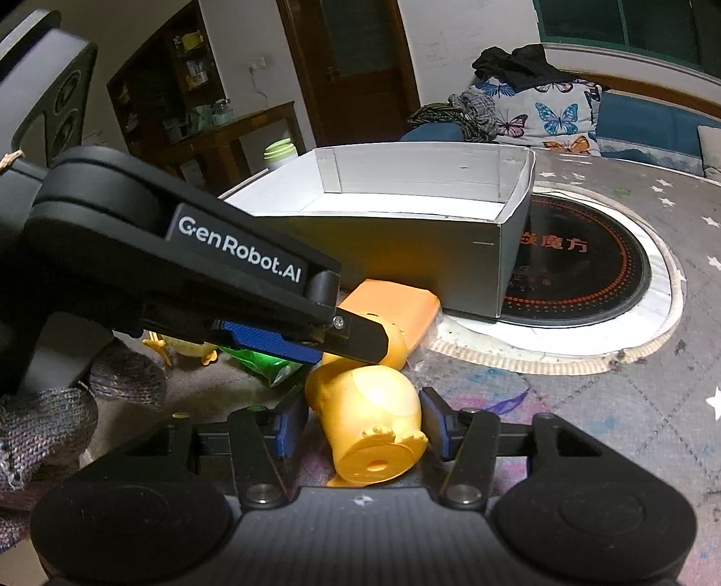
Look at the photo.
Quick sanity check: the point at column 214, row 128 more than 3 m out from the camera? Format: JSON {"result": false}
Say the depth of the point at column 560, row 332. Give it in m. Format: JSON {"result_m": 0.2}
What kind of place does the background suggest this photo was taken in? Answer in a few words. A room in a home
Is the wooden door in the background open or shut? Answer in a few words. It looks shut
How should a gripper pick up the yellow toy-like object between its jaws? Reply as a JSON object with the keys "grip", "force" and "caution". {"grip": "close the jaws on opposite sides of its rounded body", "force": "gentle but firm", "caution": "its smooth, curved surface may slip, so check the hold before lifting"}
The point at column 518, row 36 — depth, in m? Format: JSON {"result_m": 1.3}
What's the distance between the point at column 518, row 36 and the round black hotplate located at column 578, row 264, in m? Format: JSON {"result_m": 1.9}
